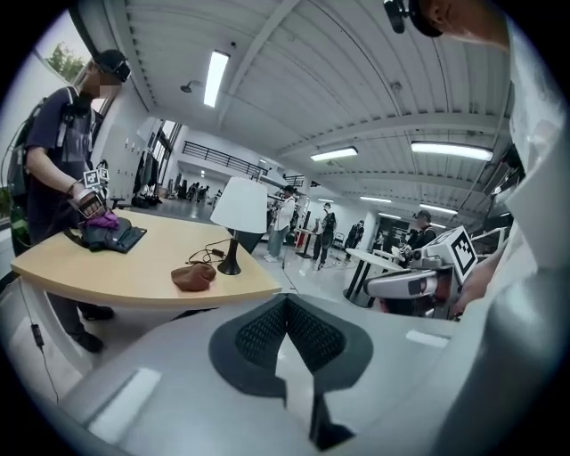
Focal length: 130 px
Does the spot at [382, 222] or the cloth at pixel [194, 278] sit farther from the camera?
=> spot at [382, 222]
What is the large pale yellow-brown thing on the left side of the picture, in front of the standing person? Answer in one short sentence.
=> It is a table with a light wood-coloured top.
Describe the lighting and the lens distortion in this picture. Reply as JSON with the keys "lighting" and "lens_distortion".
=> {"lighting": "bright indoor light from ceiling fixtures, with some daylight", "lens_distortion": "strong fisheye curve with dark corners"}
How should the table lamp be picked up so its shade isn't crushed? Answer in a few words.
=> Grip its dark stem or base.
